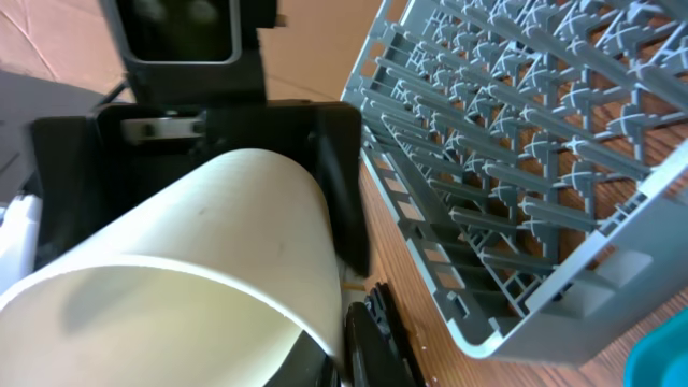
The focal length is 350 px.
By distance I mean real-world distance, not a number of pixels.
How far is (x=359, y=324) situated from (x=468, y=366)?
1.212 feet

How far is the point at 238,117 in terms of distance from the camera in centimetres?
14.9

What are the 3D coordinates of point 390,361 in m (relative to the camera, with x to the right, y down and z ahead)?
(0.009, 0.030, 0.062)

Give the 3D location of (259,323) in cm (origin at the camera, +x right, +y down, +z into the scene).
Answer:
(-2.6, 4.2, 11.1)

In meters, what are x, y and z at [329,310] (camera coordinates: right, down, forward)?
(-0.002, 0.025, 0.073)

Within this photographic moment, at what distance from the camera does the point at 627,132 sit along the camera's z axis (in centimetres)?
25.9

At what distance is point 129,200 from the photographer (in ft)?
0.52

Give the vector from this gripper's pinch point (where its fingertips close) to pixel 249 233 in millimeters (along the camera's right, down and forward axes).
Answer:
(-19, -26, -22)

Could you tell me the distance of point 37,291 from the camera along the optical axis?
7.1 centimetres

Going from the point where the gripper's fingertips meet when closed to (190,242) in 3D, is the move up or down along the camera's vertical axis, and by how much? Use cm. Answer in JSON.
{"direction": "up", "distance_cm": 2.6}

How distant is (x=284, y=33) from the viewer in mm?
674

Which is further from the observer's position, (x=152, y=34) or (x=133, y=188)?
(x=133, y=188)

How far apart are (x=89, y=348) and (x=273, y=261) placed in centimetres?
5.8

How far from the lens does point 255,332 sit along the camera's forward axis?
110 millimetres

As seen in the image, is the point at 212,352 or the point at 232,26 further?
the point at 232,26

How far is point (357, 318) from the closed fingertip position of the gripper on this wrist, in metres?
0.02

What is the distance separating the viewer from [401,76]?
0.53 m

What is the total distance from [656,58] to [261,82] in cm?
30.1

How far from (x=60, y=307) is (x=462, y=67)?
1.498ft

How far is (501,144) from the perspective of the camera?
0.40 meters

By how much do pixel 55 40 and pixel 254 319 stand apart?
2.767 ft

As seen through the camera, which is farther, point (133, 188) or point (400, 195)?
point (400, 195)

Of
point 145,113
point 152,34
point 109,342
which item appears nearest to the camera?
point 109,342

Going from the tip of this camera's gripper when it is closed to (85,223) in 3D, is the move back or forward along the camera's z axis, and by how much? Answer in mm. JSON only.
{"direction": "forward", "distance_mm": 19}

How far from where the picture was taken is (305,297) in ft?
0.22

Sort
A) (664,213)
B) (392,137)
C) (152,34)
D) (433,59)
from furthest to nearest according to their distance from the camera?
1. (392,137)
2. (433,59)
3. (664,213)
4. (152,34)

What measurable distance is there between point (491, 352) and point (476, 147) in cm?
19.7
